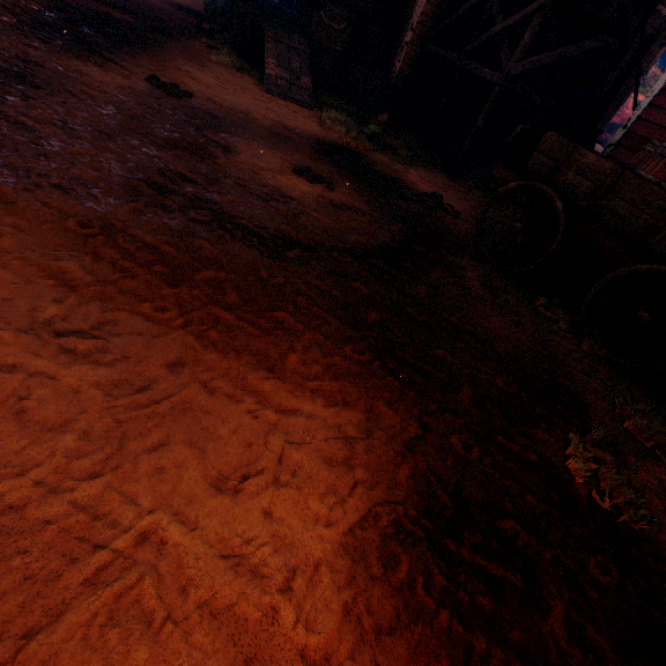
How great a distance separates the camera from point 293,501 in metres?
1.79

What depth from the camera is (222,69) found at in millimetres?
8012

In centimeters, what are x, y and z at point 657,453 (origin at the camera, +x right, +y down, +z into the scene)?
(286, 106, 321)

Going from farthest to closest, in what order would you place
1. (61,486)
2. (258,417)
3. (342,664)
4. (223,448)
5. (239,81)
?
(239,81) → (258,417) → (223,448) → (61,486) → (342,664)

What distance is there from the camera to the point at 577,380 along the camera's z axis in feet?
12.0

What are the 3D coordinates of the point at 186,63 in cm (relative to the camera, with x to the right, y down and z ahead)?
(-286, -528, 731)

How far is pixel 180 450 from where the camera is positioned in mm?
1790

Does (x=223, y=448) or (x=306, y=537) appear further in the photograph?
(x=223, y=448)

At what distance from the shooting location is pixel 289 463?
1943 mm

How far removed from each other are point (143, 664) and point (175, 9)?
15.6 meters

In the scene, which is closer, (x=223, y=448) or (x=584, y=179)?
(x=223, y=448)

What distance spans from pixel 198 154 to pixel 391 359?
343 centimetres

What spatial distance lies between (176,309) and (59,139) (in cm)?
246

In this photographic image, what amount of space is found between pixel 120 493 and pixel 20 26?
7.35 m

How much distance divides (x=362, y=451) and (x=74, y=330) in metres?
1.76

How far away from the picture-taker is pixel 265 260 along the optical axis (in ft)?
10.7

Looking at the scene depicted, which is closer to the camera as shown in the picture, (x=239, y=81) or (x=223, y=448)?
(x=223, y=448)

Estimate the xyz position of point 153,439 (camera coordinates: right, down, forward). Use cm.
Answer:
(-86, 51, 179)

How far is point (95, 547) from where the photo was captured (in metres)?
1.42

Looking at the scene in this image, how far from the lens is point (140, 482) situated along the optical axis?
1627 mm

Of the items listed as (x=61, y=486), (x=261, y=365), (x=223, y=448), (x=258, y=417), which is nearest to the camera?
(x=61, y=486)

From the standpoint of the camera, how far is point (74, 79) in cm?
472

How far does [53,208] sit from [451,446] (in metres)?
3.32
